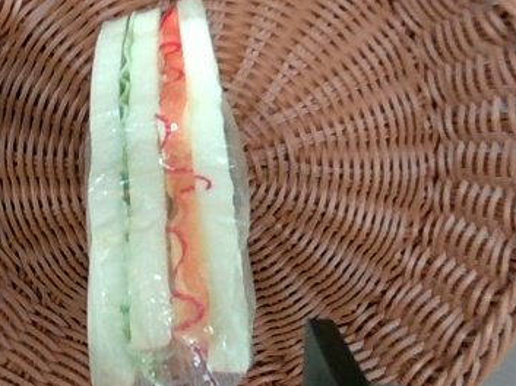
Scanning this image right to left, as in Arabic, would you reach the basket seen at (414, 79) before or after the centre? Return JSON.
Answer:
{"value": "before"}
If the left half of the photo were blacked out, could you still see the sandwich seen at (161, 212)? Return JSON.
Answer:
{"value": "no"}
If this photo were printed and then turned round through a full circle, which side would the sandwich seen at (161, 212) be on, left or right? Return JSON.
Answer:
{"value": "left"}
